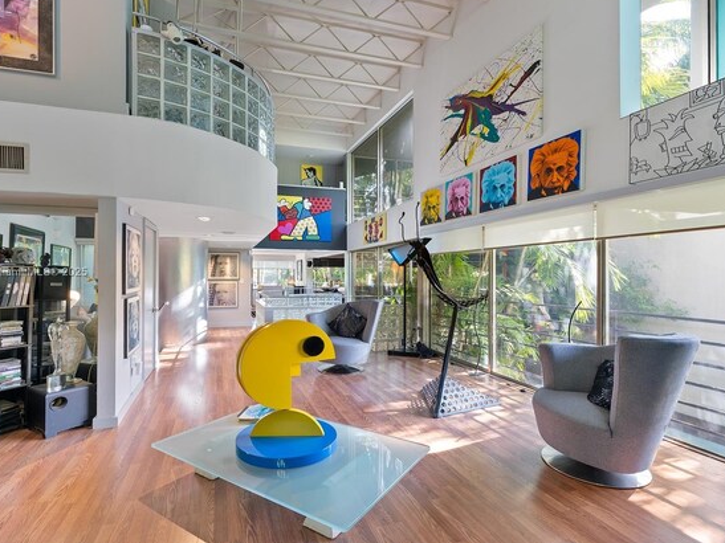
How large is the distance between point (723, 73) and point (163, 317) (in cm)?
817

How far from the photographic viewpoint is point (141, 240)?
4325 millimetres

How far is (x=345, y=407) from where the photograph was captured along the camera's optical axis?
403 cm

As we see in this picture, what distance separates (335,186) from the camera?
38.2 ft

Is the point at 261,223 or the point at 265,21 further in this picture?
the point at 265,21

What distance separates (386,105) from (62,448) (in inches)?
320

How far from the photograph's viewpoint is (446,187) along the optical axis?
6.03 metres

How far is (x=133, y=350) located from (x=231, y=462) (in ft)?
8.90

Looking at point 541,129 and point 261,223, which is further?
point 261,223

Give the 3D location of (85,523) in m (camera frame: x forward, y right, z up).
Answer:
(2.03, -1.59, -1.45)

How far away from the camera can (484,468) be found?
9.13 feet

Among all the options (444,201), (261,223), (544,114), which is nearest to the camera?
(544,114)

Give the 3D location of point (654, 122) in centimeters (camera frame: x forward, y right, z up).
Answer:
(322, 241, 124)

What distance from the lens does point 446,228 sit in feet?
19.9

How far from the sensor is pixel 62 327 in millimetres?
3439

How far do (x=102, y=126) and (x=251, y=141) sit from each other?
1.57 m

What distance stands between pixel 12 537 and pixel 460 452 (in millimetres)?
2921

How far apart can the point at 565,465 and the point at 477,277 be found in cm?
318

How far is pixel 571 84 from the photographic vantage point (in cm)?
397

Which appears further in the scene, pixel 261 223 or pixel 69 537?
pixel 261 223

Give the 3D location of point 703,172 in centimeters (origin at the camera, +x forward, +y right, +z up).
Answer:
(292, 253, 74)

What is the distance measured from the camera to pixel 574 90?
3.95 m

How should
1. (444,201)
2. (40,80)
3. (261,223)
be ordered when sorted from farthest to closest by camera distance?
(444,201) → (261,223) → (40,80)
